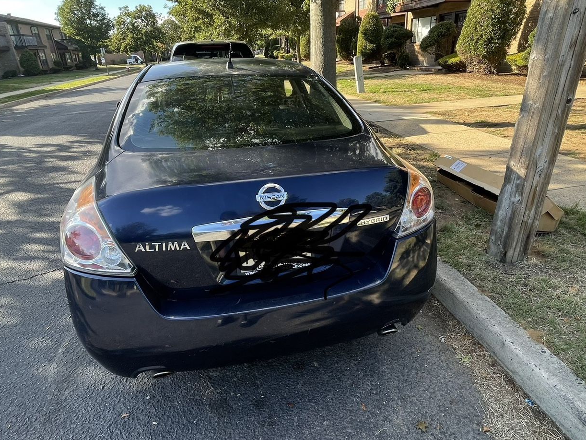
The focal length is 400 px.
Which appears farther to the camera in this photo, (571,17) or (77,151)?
(77,151)

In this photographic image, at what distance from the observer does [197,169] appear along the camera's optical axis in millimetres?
1807

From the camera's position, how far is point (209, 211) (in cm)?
163

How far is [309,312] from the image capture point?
1734mm

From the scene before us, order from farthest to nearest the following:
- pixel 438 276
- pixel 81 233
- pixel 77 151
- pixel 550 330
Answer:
pixel 77 151, pixel 438 276, pixel 550 330, pixel 81 233

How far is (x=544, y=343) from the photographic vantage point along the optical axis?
2.13 m

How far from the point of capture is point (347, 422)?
1909mm

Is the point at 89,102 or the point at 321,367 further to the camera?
the point at 89,102

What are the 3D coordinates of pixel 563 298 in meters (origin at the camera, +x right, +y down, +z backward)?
(1.67, 0.48, -2.47)

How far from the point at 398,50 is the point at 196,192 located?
22308 mm

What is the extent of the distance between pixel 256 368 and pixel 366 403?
2.03 feet

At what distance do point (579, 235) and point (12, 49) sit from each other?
52220 millimetres

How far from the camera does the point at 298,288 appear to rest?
5.86 ft

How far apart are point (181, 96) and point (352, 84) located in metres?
12.9

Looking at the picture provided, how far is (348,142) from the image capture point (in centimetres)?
217

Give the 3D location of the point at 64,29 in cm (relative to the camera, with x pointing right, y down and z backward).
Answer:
(-2675, -2237, -4657)

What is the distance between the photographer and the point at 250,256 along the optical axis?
172 centimetres

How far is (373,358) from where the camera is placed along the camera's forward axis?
2268mm

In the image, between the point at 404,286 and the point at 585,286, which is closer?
the point at 404,286

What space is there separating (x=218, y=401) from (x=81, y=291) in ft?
2.90

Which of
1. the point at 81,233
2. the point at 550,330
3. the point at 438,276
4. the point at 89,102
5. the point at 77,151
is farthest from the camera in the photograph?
the point at 89,102

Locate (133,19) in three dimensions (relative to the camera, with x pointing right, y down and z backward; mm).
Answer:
(-21574, -27214, -53919)

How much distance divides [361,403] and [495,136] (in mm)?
5477
